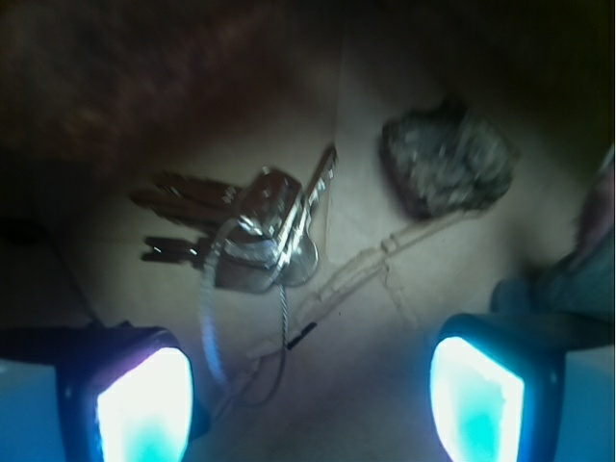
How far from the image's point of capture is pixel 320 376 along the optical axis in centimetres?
10.8

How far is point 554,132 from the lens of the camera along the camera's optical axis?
9.8cm

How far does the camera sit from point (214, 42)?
0.110 meters

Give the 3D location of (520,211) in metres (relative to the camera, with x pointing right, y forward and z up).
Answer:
(0.077, 0.104, 0.008)

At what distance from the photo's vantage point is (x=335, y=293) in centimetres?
10.9

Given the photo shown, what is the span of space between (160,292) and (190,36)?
9.0 cm

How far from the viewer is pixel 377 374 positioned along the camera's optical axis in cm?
10.7

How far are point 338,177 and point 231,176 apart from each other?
3.8 centimetres

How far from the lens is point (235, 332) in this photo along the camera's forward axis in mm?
111

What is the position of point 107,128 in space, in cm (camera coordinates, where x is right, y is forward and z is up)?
(-6.6, 10.9, 3.8)

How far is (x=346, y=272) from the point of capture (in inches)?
4.28

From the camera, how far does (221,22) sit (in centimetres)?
10.5

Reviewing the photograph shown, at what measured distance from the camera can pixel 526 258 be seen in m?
0.103

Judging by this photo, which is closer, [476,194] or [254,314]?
[476,194]

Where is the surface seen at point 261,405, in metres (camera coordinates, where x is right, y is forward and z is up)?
(-0.011, 0.110, -0.060)

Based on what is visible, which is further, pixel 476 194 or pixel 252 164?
pixel 252 164

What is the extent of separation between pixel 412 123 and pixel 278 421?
0.107 m

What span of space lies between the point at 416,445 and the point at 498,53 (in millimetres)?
135

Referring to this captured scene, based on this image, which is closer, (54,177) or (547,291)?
(547,291)

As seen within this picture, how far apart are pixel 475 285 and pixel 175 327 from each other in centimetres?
10.6
